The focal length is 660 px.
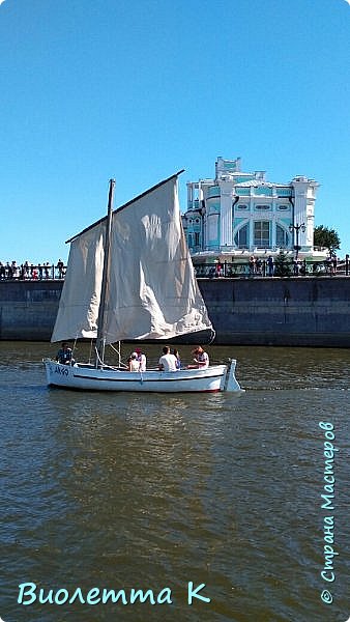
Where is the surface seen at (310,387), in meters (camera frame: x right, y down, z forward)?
(5.16, 2.90, 25.25)

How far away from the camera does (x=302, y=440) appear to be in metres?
16.2

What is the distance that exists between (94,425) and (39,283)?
3409cm

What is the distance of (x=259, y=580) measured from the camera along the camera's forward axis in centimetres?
866

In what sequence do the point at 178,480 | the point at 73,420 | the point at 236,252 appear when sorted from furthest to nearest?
the point at 236,252 > the point at 73,420 > the point at 178,480

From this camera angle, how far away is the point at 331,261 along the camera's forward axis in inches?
1783

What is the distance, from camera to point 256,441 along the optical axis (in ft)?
53.0

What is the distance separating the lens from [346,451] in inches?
591

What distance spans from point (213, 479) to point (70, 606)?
5171 mm

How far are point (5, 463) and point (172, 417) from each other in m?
6.91

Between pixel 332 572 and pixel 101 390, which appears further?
pixel 101 390

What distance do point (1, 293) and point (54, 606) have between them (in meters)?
45.5

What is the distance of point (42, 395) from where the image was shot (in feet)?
77.3

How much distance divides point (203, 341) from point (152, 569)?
36308 millimetres

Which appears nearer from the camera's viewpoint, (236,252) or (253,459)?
(253,459)

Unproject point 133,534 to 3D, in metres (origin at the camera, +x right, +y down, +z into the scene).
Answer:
(-0.65, 3.44, 10.20)

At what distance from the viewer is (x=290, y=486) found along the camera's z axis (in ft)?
40.6

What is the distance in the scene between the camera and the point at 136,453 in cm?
1491

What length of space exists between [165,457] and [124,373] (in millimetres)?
10028

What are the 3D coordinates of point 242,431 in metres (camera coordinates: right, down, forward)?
(1.77, 3.15, 17.28)

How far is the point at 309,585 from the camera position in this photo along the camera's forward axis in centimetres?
853

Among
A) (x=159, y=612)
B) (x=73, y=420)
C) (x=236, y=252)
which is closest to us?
(x=159, y=612)
